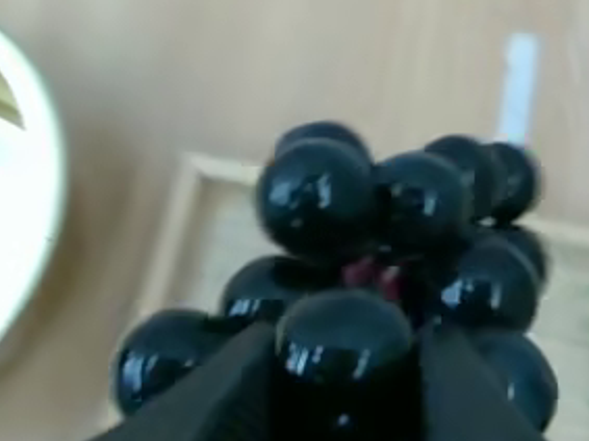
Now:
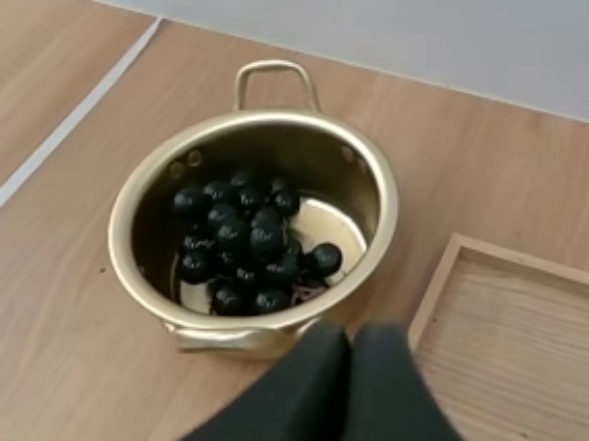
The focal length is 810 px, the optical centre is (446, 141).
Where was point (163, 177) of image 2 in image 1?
out of view
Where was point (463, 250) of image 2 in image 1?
[205, 179]
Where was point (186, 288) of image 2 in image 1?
out of view
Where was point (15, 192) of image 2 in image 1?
out of view
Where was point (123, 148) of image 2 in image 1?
out of view
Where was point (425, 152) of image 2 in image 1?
out of view
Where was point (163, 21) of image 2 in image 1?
out of view
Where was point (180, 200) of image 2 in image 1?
out of view
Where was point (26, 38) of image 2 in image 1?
out of view
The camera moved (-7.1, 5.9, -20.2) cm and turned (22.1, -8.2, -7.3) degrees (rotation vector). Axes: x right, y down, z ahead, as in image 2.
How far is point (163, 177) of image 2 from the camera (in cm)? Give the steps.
Match in image 1: out of view, so can't triangulate
Depth ≈ 49.1 cm
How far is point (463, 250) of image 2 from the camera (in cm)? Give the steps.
Match in image 1: (205, 179)
Lens distortion: small
Corrected for the turn = (205, 179) rotated by (-22.1, 8.2, 7.3) degrees = (288, 480)
Parallax in y = 480 - 250 = 230 px
Pixels from centre = 480 - 141 = 339 px
Depth = (focal length · move down - pixels from centre · move ahead) / parallax = (810 · 5.9 - 339 · (-20.2)) / 230 = (4779 - (-6847.8)) / 230 = 11626.8 / 230 = 50.6 cm
